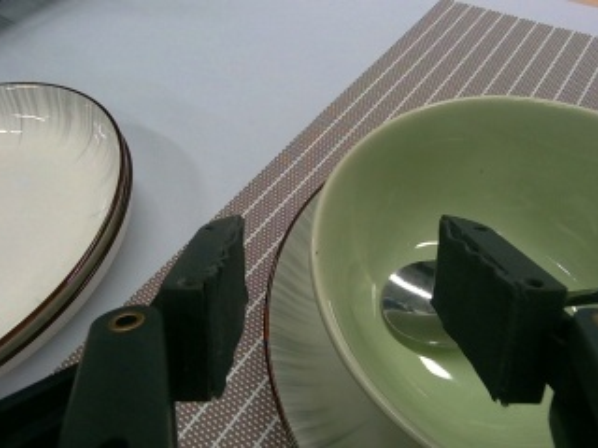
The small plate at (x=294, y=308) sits 151 mm from the camera.
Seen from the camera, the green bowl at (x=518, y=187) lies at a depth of 158 mm.
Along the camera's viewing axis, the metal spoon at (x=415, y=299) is 155 mm out.
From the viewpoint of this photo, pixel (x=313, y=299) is 156 mm away.
